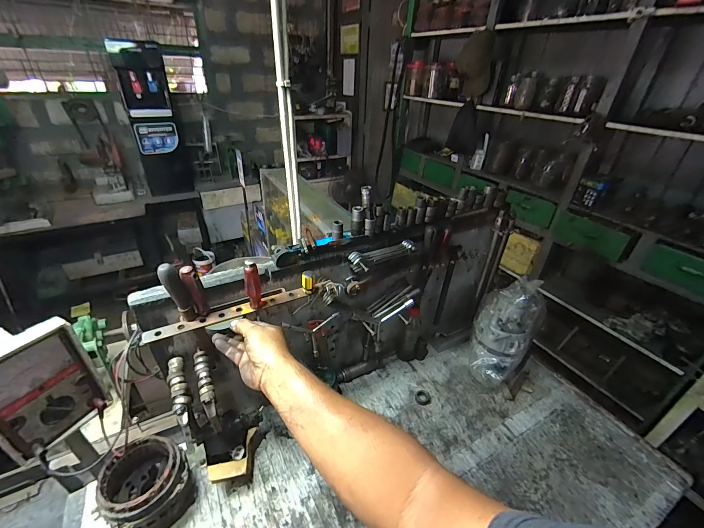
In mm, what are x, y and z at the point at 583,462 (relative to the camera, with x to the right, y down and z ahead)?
(503, 431, 687)

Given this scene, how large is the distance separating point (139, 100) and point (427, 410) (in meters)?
2.70

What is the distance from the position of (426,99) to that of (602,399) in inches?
70.63

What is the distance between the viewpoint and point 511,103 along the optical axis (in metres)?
1.52

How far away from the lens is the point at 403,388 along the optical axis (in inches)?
32.61

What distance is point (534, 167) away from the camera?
1526 millimetres

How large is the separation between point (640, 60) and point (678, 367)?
115.4 cm

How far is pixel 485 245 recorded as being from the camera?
867 mm

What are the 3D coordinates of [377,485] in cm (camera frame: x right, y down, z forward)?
(2.9, 24.7, 35.2)

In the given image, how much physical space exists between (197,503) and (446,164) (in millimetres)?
1894

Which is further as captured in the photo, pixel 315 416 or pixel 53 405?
pixel 53 405

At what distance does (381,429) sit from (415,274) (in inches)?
17.18

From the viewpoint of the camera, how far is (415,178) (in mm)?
2186

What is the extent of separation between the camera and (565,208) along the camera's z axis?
1396 mm

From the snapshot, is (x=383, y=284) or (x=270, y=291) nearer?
(x=270, y=291)

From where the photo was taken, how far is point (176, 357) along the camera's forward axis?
57.3cm

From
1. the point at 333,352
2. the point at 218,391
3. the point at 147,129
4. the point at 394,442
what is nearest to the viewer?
the point at 394,442

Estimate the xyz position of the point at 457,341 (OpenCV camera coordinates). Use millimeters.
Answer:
(312, 231, 935)

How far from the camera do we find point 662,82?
116.6 cm

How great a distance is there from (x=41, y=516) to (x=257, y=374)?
1.917 feet

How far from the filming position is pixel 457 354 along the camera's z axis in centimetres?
92.4

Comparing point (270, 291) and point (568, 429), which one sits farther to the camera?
point (568, 429)

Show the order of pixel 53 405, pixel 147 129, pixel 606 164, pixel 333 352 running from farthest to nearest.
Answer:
1. pixel 147 129
2. pixel 606 164
3. pixel 333 352
4. pixel 53 405
